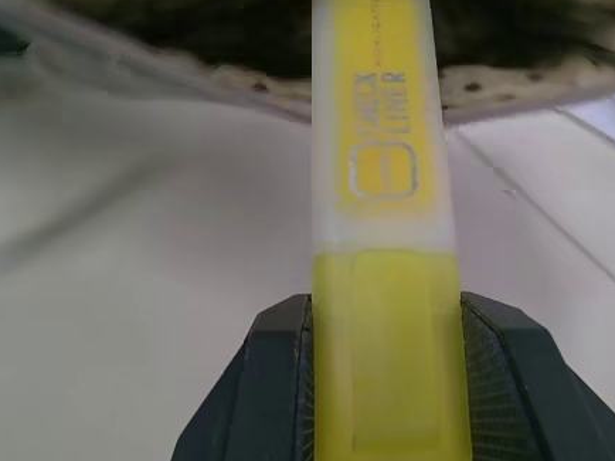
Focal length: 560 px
Operator: Compute the norm of the vector from the highlighter at (380, 223) to the spot at pixel (600, 151).
Robot: 29.2 cm
Operator: depth of the spot at pixel (547, 234)
Robot: 27.1 cm
Operator: What's the range from the camera to the highlighter at (380, 223)?
Robot: 9.5 cm
Operator: Work out how far the spot at pixel (265, 423) is from the spot at pixel (492, 353).
Robot: 3.2 cm
Operator: If I drew a straight line from the spot at pixel (439, 151) to the spot at pixel (547, 234), how long would it be?
Robot: 19.4 cm
Operator: Quick one: depth of the spot at pixel (333, 318)?
Robot: 9.0 cm
